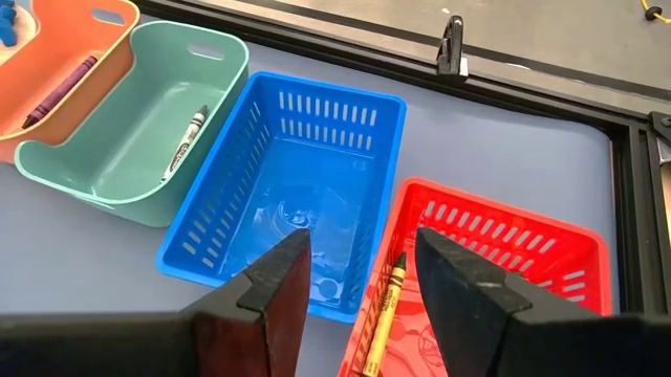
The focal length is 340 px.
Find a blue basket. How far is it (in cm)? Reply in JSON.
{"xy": [297, 172], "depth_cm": 26.8}
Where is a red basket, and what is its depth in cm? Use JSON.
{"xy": [539, 246], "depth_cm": 20.2}
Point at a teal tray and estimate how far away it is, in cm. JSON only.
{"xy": [187, 73], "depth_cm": 29.8}
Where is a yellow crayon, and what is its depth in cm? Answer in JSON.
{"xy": [375, 351], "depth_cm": 19.7}
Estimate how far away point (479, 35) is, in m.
1.712
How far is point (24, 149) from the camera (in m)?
0.206
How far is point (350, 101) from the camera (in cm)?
24.2
